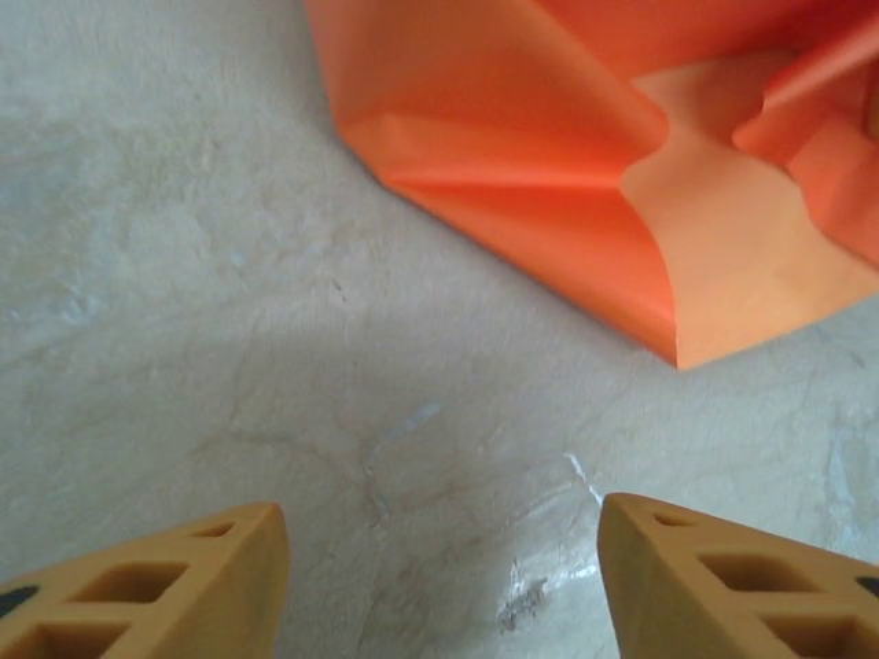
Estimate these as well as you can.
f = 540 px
forward end effector travel left to the orange paper at (547,122) (centimetres): 4.4
claw alignment to the orange paper at (547,122) (centimetres): right: 2.1 and up: 6.2
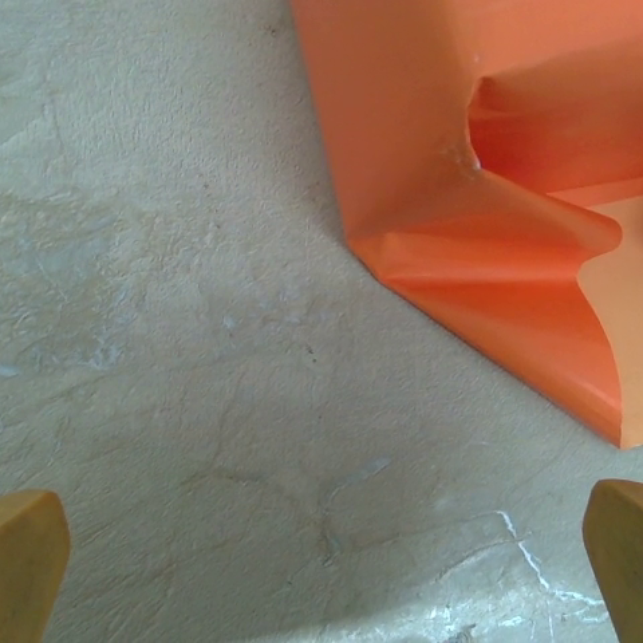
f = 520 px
forward end effector travel left to the orange paper at (516,113) (centimetres): 2.0
claw alignment to the orange paper at (516,113) (centimetres): right: 3.1 and up: 6.5
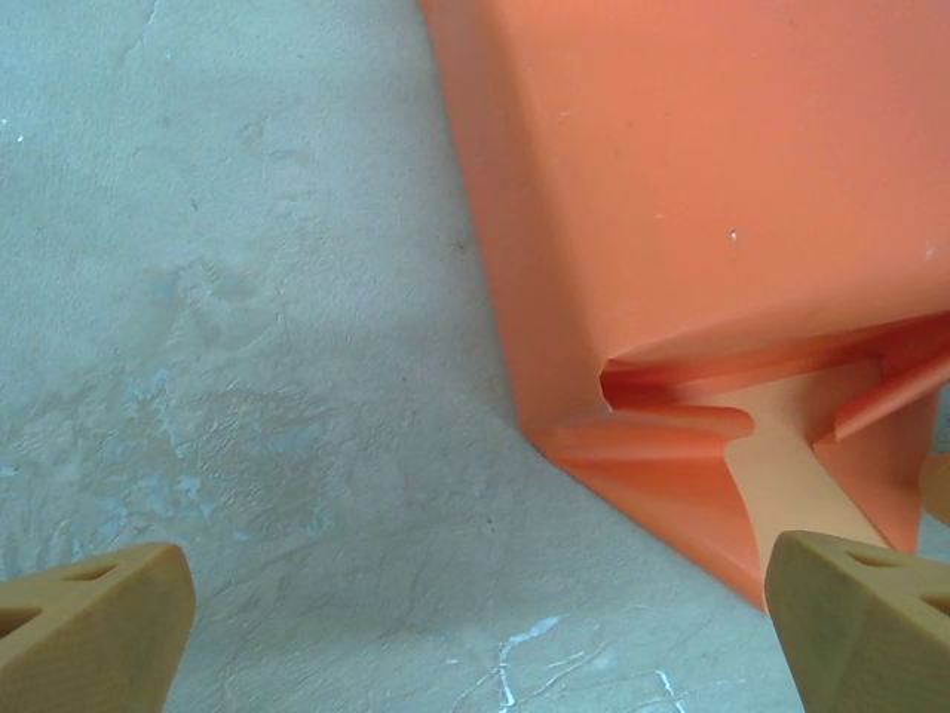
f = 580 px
forward end effector travel left to the orange paper at (707,184) (centimetres): 5.8
claw alignment to the orange paper at (707,184) (centimetres): right: 5.0 and up: 5.0
